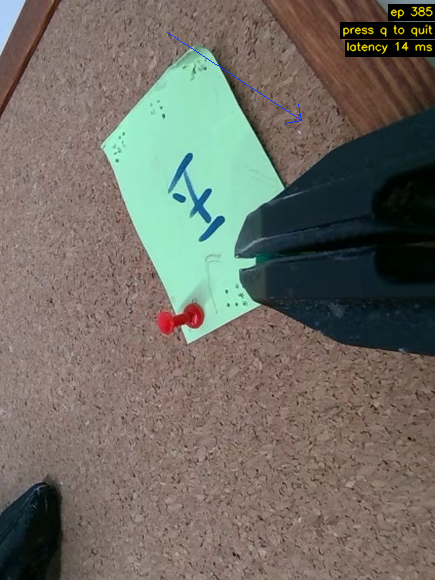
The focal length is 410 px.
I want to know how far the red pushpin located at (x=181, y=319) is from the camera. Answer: Around 12.0 cm.
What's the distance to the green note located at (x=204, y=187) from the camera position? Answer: Around 12.2 cm.
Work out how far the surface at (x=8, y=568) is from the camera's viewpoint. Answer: Around 16.0 cm.
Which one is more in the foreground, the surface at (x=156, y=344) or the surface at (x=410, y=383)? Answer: The surface at (x=410, y=383).
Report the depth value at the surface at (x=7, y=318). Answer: Around 19.3 cm.
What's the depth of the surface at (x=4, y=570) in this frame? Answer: Around 15.9 cm.
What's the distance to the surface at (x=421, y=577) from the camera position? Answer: Around 9.0 cm.
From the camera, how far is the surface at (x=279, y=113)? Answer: Around 10.8 cm.
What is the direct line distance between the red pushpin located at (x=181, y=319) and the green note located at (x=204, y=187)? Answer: Around 4.0 cm.
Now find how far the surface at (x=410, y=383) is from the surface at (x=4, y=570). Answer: Around 17.4 cm.
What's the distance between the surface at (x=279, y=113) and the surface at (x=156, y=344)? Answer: Around 8.0 cm.
